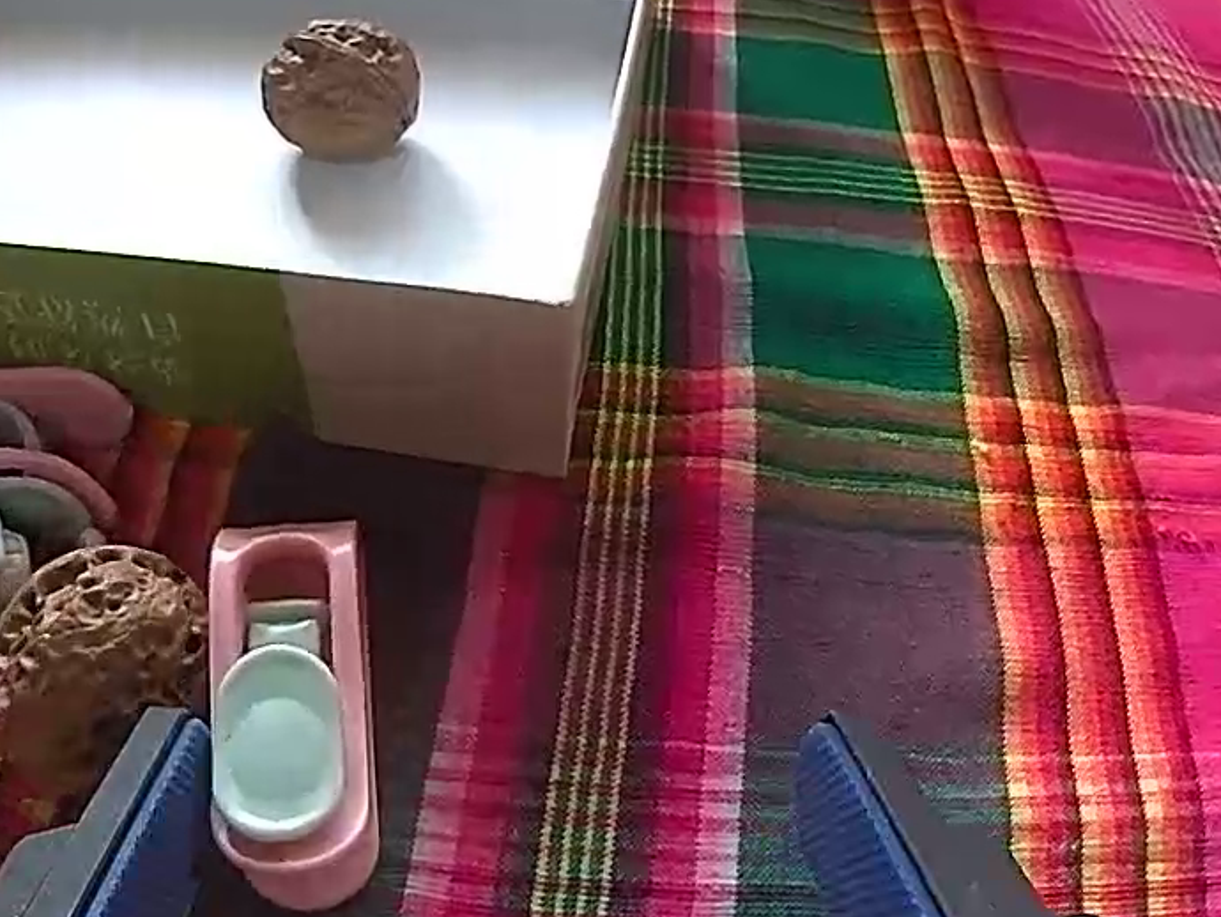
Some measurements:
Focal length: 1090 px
**Question:** Does the part of the green-rimmed white box seen at column 87, row 195 lie within pixel columns 0 to width / 2?
**Answer:** Yes

**Question:** Someone directly in front of the camera, looking back at it, wants to face the walnut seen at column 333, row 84. Should they turn right or left?
**Answer:** Right

